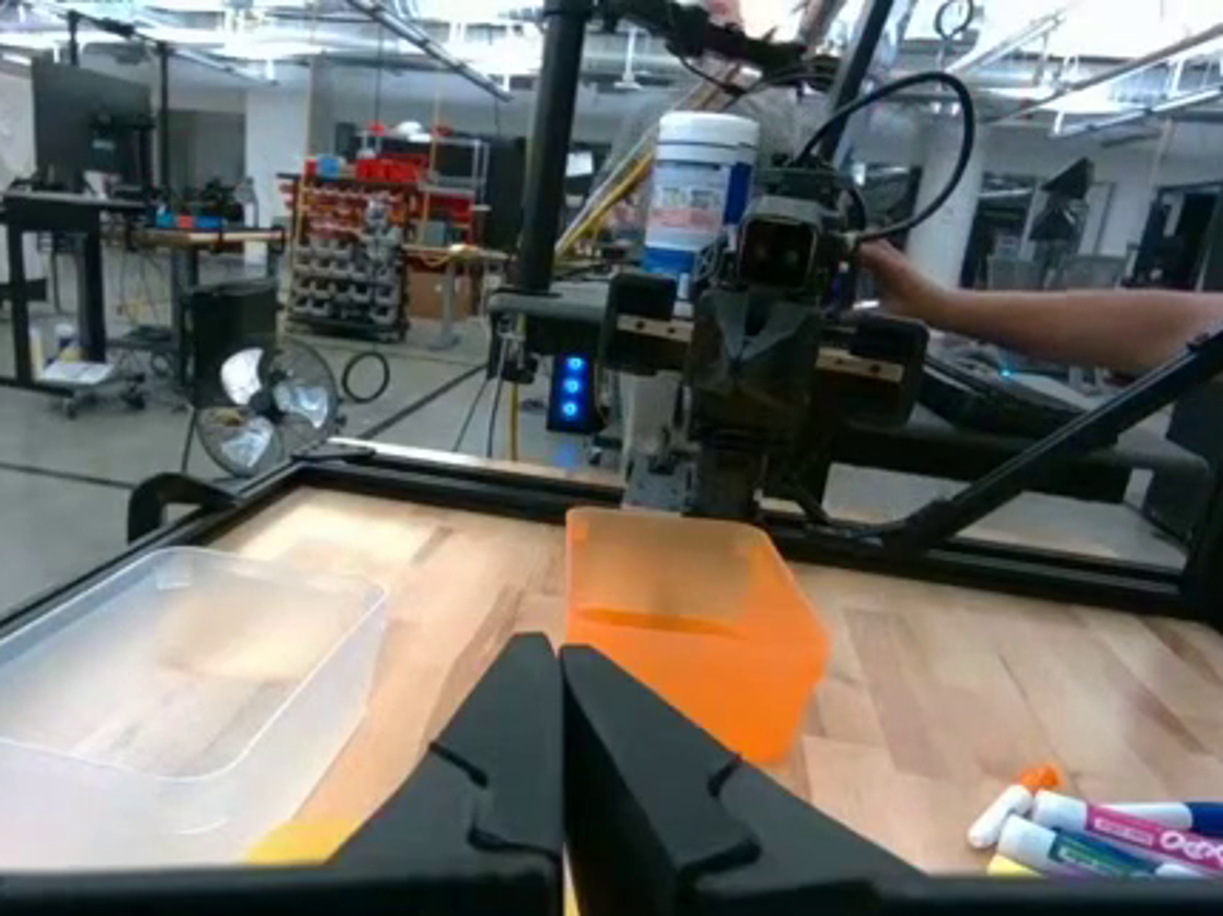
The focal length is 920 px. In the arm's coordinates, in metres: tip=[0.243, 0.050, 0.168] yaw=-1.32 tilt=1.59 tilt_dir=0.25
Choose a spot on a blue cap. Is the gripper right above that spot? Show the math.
Blue cap: pixel (1218, 820)
Going straight down, the gripper lands: below the image
Gap right in the image ~ 0.319 m
Gap up in the image ~ 0.230 m
Image right, in the arm's axes = (cos(yaw), sin(yaw)) = (cos(-1.32), sin(-1.32)) = (0.248, -0.969)
Image up, in the arm's axes = (-sin(yaw), cos(yaw)) = (0.969, 0.248)
Move = gap right * image right + gap up * image up = 0.319 * (0.248, -0.969) + 0.230 * (0.969, 0.248) = (0.302, -0.252) m
New position = tip + move = (0.243, 0.050) + (0.302, -0.252) = (0.545, -0.202) m
Distance to move = sqrt(0.302**2 + (-0.252)**2) = 0.393 m
Lined up (within 0.02 m)? 0.393 >= 0.02, so no
